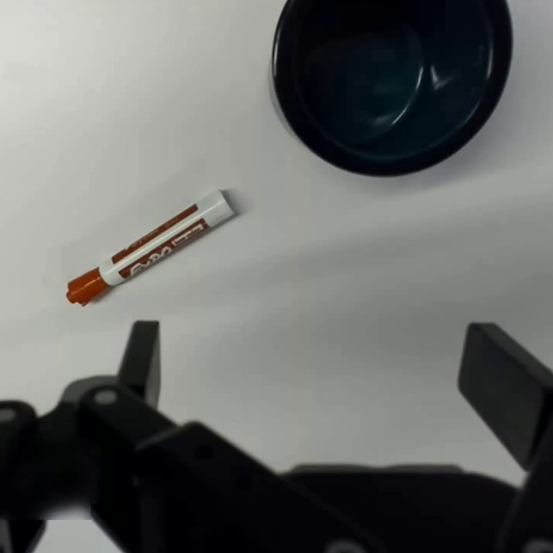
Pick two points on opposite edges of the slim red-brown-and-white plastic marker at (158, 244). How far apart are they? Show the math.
True size ≈ 12.2 cm
Edges: (69, 301), (227, 201)
Apparent size = √((227 − 69)² + (301 − 201)²) = 187 px
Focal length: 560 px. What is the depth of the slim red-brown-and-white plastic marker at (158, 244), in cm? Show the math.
Distance from the camera = focal length × true size ÷ apparent size = 560 × 12.2 ÷ 187 = 36.5 cm
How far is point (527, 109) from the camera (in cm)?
33.7
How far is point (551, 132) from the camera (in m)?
0.340
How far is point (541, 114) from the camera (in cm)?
33.8
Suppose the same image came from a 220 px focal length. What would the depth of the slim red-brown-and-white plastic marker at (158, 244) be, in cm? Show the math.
Distance from the camera = focal length × true size ÷ apparent size = 220 × 12.2 ÷ 187 = 14.4 cm
